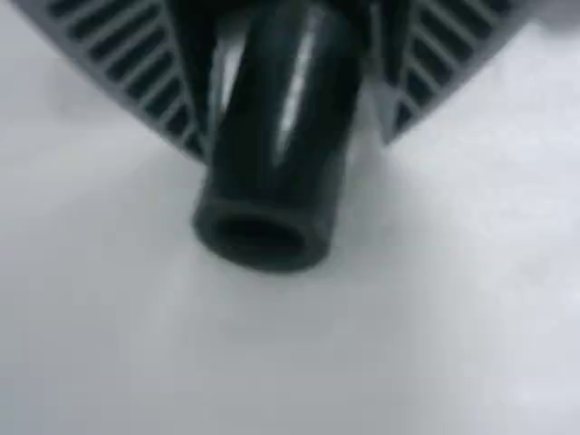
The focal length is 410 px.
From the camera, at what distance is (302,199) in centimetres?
10.1

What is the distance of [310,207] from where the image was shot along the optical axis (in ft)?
0.337

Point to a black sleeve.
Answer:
[272, 155]

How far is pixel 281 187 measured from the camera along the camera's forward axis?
3.92 inches

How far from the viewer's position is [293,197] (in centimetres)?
10.0
